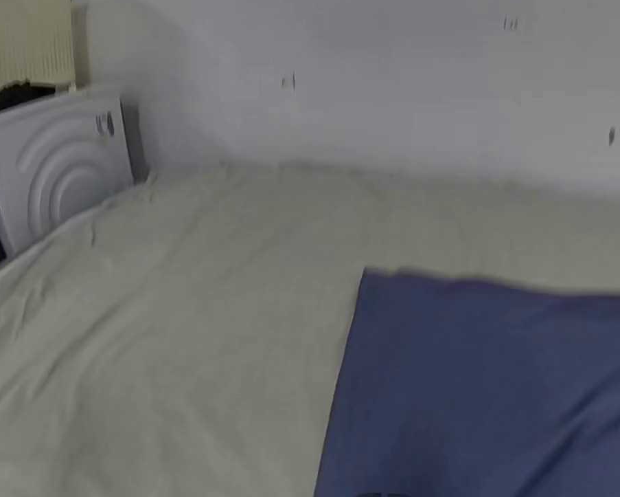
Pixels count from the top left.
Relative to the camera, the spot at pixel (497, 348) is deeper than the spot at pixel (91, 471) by nine centimetres.
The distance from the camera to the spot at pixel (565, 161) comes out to ninety-seven centimetres.
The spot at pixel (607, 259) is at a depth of fifty-two centimetres.
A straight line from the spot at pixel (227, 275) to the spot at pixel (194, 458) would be thirty centimetres long.
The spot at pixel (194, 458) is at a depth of twenty-eight centimetres.
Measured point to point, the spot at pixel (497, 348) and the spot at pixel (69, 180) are one hundred twenty-three centimetres apart.
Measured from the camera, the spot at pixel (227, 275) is fifty-five centimetres away.
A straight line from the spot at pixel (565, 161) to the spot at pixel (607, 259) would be fifty-nine centimetres long.
